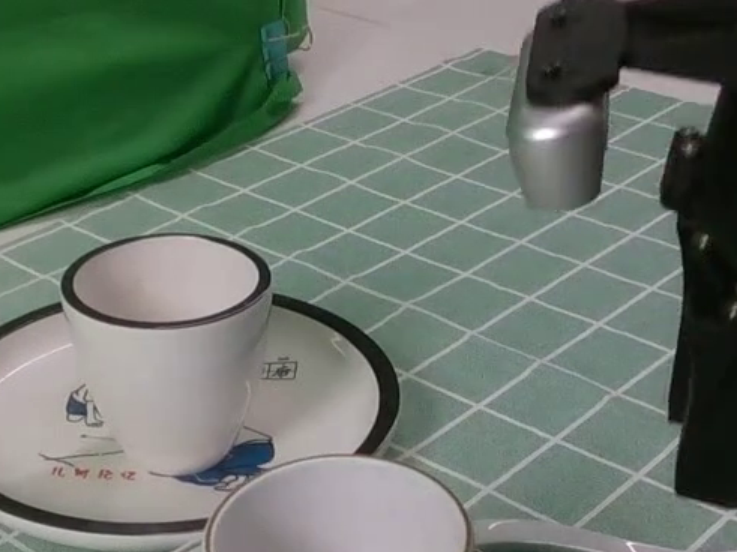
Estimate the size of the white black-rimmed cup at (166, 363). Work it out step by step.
Actual size ≈ 9.4 cm
Endpoints: (166, 233), (166, 473)
Size in pixels = 473 − 233 = 240 px
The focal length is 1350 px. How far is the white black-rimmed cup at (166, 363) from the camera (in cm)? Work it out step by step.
Depth = focal length × actual size ÷ size in pixels = 1350 × 9.4 ÷ 240 = 52.9 cm
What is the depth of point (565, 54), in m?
0.372
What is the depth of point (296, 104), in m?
0.886
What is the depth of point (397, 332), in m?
0.640
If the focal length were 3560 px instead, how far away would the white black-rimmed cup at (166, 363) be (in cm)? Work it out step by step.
Depth = focal length × actual size ÷ size in pixels = 3560 × 9.4 ÷ 240 = 139.4 cm
